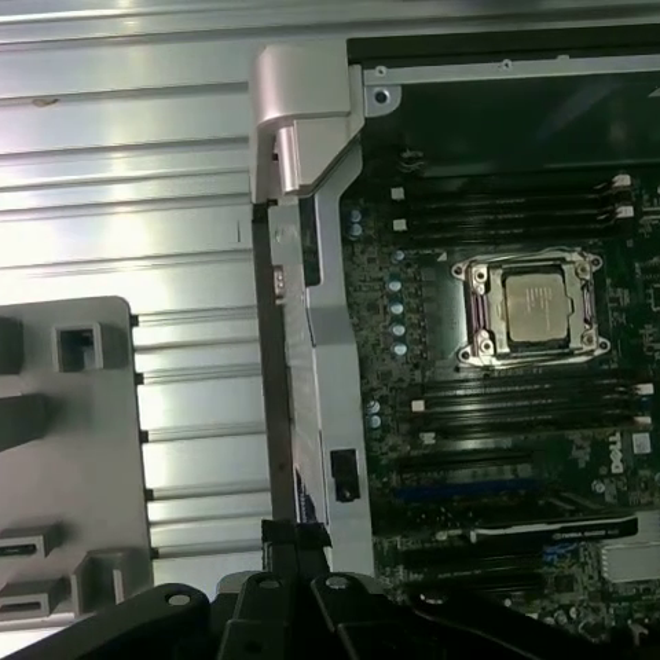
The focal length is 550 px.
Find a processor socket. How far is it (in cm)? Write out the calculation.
Position in the image: (531, 315)
Edges: (467, 313), (593, 303)
Size in pixels = √((593 - 467)² + (313 - 303)²) = 126 px
True size ≈ 8.5 cm
Depth = focal length × true size / size in pixels = 550 × 8.5 / 126 = 37.1 cm
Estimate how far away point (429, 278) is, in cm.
35.6
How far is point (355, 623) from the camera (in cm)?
10.0
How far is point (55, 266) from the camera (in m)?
0.374
